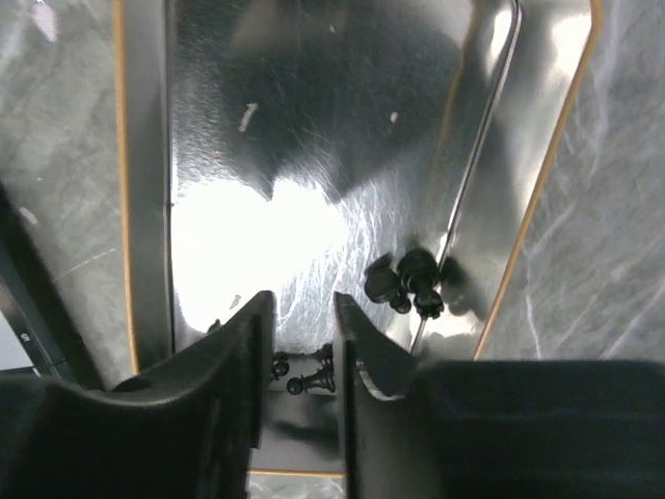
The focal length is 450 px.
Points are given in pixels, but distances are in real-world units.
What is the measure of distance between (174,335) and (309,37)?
0.464 ft

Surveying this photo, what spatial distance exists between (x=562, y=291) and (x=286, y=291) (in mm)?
129

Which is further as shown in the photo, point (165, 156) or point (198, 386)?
point (165, 156)

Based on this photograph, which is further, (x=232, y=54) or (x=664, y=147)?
(x=664, y=147)

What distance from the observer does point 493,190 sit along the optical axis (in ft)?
0.596

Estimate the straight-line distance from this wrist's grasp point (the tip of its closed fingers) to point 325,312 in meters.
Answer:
0.059

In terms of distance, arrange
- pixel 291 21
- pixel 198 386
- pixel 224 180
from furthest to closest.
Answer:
pixel 224 180 > pixel 291 21 > pixel 198 386

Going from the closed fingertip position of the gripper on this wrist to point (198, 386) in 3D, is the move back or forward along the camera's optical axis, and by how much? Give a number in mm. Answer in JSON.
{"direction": "back", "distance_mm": 71}

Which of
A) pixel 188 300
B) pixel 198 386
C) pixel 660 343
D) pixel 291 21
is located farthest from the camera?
pixel 660 343

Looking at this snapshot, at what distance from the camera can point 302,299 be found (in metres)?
0.203

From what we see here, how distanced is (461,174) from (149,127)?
4.72 inches

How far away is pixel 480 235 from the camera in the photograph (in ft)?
0.615

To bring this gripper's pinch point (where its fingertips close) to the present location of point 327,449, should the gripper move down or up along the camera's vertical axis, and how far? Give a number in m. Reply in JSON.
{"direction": "down", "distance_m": 0.070}

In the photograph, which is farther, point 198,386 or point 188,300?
point 188,300

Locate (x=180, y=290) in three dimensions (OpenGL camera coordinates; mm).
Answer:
(-66, -18, -195)

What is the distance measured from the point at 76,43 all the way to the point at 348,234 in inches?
4.68

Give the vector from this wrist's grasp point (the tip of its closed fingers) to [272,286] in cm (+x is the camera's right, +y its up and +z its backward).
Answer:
(-1.7, 0.2, -4.9)

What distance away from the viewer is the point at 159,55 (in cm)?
15.1

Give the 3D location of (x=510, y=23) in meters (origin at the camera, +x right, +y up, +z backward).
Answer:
(0.060, 0.077, -0.153)

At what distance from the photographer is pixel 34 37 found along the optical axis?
0.146 m

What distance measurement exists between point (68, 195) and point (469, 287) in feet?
0.546

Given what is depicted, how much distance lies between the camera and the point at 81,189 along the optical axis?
0.173 m

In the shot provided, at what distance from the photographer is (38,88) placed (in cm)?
15.4

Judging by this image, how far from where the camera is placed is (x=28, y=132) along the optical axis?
0.161 meters

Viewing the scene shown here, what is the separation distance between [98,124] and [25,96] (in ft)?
0.083

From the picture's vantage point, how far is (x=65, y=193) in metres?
0.173

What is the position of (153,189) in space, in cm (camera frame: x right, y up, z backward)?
(-7.1, 2.4, -17.5)
